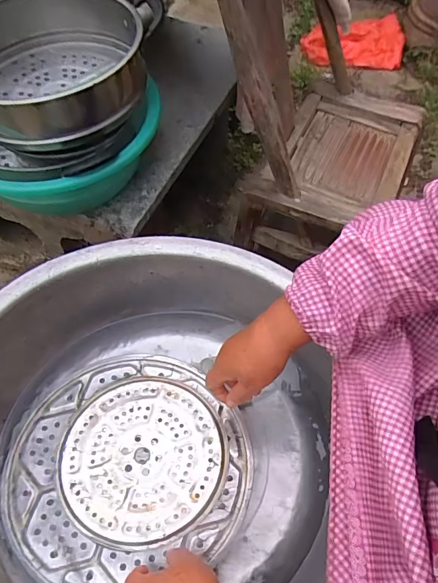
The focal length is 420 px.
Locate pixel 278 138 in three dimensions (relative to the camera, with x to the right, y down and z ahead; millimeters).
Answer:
(98, -240, 727)

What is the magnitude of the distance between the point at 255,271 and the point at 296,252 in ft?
0.964

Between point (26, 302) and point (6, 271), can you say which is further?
point (6, 271)

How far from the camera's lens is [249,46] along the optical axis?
2.145 feet

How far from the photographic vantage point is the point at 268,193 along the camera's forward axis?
78.5 centimetres

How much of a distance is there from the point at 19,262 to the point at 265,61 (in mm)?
688

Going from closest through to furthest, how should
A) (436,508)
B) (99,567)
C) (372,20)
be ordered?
(436,508) → (99,567) → (372,20)

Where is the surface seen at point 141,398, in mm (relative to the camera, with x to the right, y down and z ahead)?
(-113, 160, 586)

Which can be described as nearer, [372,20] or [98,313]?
[98,313]

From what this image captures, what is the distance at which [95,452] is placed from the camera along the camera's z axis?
1.776 ft

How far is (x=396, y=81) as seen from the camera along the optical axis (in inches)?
59.83

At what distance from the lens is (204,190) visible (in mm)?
1194

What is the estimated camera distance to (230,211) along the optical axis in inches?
44.97

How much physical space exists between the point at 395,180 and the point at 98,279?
604 millimetres

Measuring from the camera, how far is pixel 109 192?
74.2cm

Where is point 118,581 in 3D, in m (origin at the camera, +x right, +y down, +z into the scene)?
(-0.122, 0.352, 0.453)

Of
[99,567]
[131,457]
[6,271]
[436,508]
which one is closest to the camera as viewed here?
[436,508]

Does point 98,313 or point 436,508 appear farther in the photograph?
point 98,313

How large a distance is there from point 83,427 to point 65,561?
6.62 inches

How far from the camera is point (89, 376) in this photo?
0.613 metres

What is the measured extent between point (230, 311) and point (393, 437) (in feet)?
1.113

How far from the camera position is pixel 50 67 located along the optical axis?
762 mm

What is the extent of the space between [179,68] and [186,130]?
21.4cm
